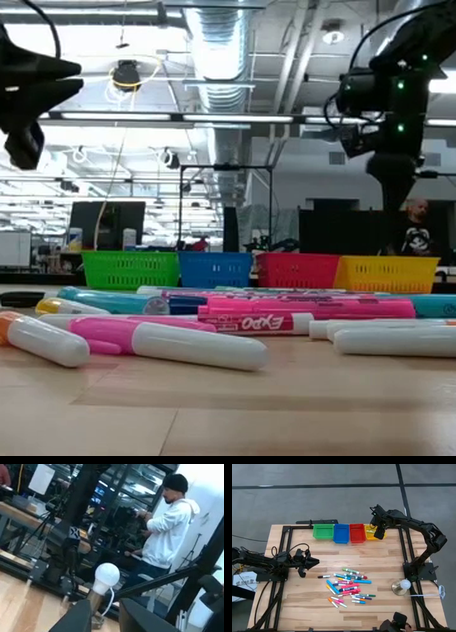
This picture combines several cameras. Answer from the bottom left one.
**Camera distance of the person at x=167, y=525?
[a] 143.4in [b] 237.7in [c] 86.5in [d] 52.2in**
c

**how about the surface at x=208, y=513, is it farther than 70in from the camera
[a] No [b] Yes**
b

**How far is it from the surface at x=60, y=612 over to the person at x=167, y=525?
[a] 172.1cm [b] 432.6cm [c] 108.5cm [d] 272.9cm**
a

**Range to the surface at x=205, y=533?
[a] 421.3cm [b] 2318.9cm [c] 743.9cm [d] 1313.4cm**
a

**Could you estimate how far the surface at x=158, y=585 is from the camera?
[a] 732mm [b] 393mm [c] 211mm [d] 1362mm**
a

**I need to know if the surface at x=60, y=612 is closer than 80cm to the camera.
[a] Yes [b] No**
a

